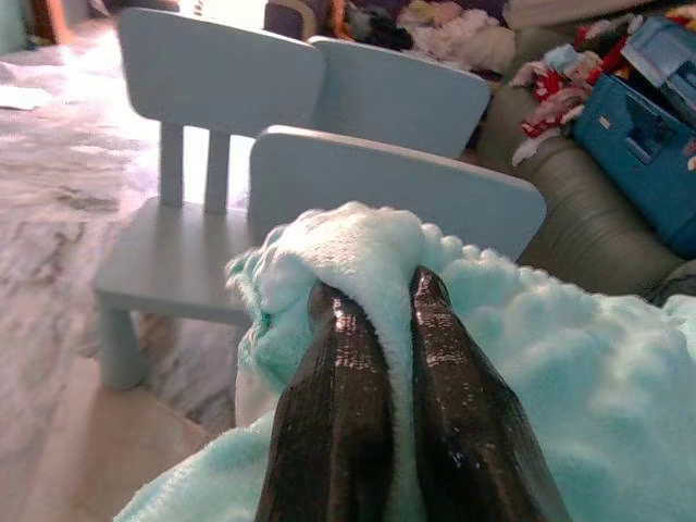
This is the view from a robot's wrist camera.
Distance of the spot at pixel column 149, row 449 from the lens?
A) 84.0 cm
B) 137.8 cm
Answer: A)
Distance of the fabric at column 371, row 256 from the lens?
A) 8.7 cm
B) 1.2 cm
C) 2.3 cm
D) 4.5 cm
Answer: A)
Distance of the spot at pixel column 218, row 471 from the lens?
A) 8.2 cm
B) 11.5 cm
C) 16.2 cm
D) 5.8 cm
Answer: A)
Distance of the spot at pixel column 207, row 364 from the lens?
A) 98.8 cm
B) 168.0 cm
C) 285.5 cm
D) 485.2 cm
Answer: A)
